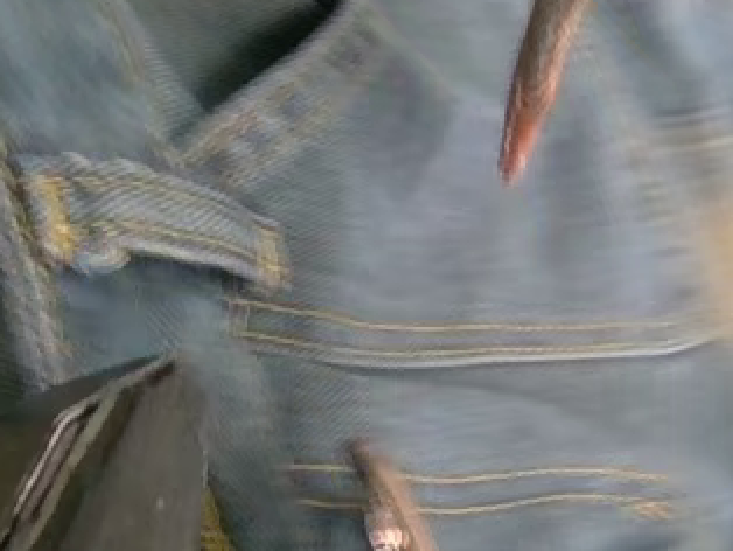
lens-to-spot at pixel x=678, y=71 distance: 36 centimetres
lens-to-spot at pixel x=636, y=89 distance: 34 centimetres
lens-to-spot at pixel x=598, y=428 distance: 22 centimetres
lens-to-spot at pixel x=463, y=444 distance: 19 centimetres
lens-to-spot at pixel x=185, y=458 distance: 10 centimetres
